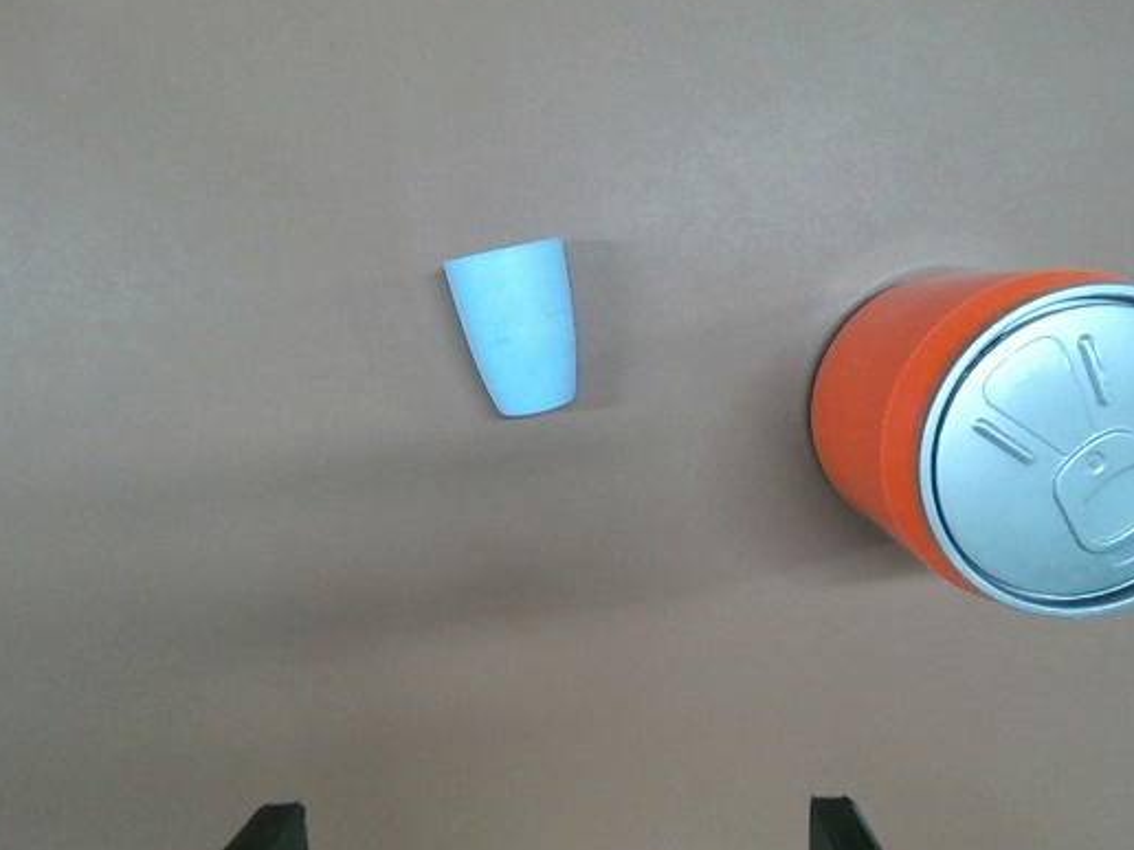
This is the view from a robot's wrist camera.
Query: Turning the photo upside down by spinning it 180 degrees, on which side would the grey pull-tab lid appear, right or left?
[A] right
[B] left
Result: [B] left
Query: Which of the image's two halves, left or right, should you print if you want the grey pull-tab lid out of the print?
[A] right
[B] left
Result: [B] left
